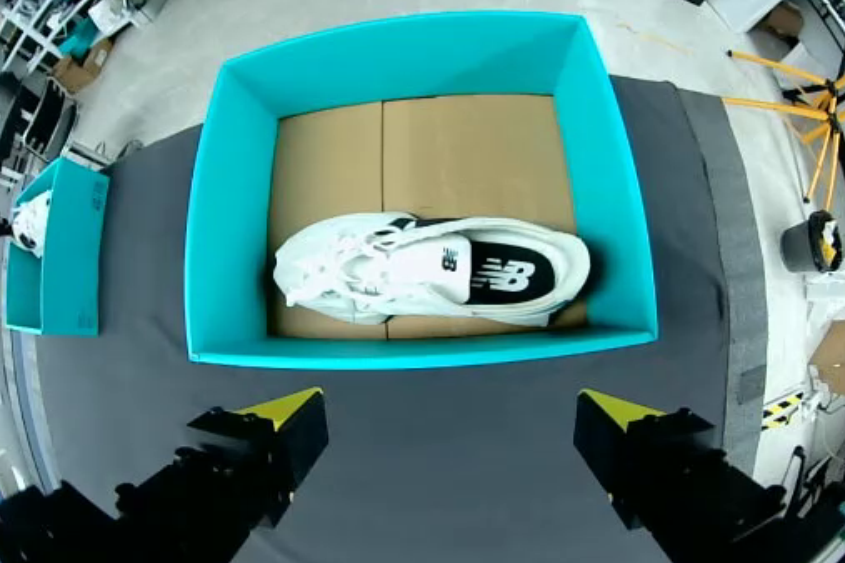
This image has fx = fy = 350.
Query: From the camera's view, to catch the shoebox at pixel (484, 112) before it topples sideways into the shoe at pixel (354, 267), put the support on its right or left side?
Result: left
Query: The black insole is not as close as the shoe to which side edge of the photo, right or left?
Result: left
